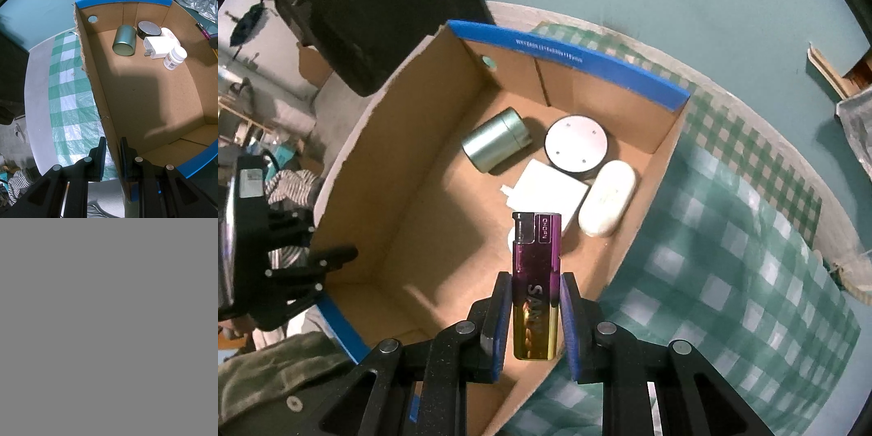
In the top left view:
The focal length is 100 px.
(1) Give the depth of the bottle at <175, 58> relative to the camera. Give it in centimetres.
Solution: About 14.4 cm.
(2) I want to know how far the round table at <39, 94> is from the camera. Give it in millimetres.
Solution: Roughly 202 mm from the viewpoint.
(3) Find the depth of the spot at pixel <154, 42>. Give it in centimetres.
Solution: It's roughly 16.6 cm from the lens.
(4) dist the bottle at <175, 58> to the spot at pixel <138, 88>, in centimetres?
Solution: approx 9.6 cm
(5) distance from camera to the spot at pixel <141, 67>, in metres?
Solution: I'd estimate 0.191 m.
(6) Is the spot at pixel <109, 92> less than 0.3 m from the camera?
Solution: Yes
